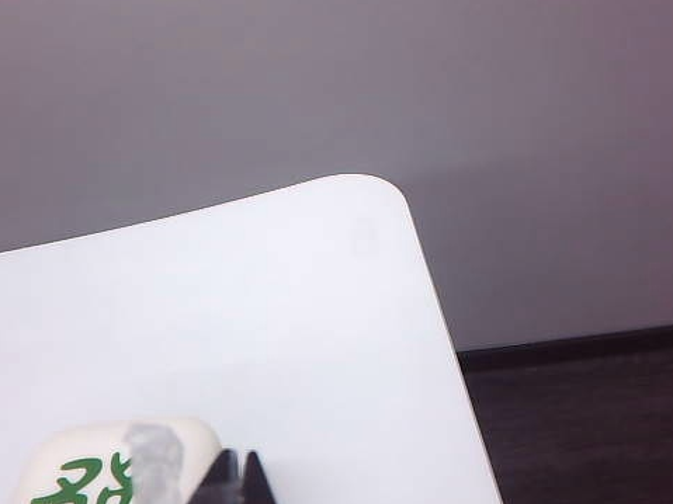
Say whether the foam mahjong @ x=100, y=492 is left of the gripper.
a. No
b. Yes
b
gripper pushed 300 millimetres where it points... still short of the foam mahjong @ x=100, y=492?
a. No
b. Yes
a
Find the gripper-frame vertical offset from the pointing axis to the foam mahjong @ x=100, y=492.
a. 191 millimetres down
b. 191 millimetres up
a
